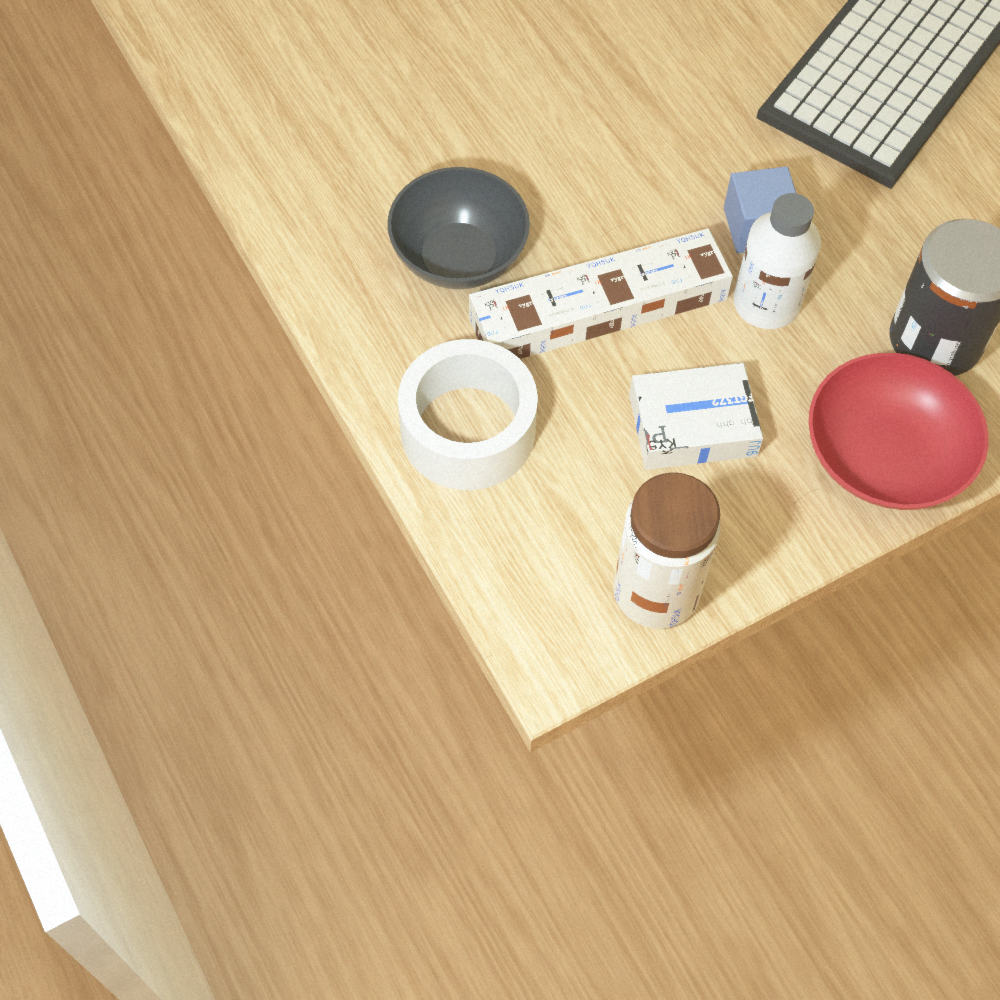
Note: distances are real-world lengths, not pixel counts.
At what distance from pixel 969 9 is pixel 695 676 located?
0.82m

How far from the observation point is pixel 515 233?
1.25 metres

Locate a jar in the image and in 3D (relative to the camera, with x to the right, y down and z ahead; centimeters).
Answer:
[666, 550], at (10.7, 3.2, 101.1)

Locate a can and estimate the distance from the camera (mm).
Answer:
(951, 296), 1131 mm

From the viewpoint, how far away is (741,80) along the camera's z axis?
1.36 meters

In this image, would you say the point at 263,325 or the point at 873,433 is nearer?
the point at 873,433

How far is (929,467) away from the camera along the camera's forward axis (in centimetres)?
118.1

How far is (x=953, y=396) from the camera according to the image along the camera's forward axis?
1186mm

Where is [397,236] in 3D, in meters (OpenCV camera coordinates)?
(-0.081, -0.208, 1.243)

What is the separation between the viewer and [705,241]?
1238 mm

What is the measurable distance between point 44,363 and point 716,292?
3.680ft

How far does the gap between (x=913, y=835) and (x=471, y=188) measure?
3.116ft

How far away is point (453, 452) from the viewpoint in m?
1.13

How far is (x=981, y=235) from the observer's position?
1150mm

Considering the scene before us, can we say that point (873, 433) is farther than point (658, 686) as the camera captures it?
No

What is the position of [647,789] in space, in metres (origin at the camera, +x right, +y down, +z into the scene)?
(0.169, 0.331, 1.804)

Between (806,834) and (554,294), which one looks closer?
(554,294)

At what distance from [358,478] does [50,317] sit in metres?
0.48

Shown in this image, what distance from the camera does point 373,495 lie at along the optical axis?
1975 millimetres
